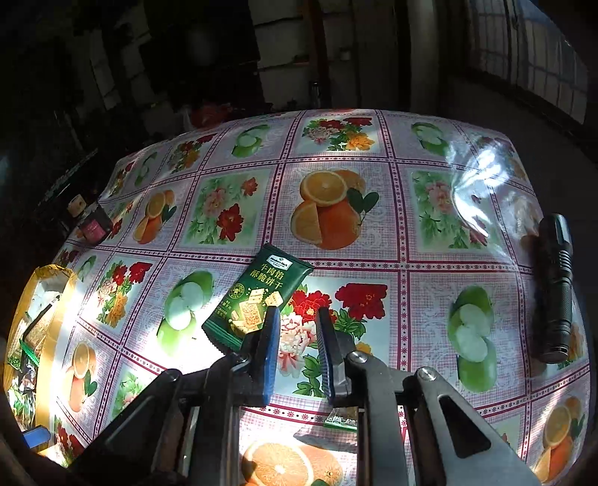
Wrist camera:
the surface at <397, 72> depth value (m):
1.235
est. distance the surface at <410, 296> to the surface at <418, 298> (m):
0.007
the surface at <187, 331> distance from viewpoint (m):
0.170
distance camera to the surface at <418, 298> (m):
0.157
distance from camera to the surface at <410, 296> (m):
0.160
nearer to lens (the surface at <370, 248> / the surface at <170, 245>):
surface at <370, 248>
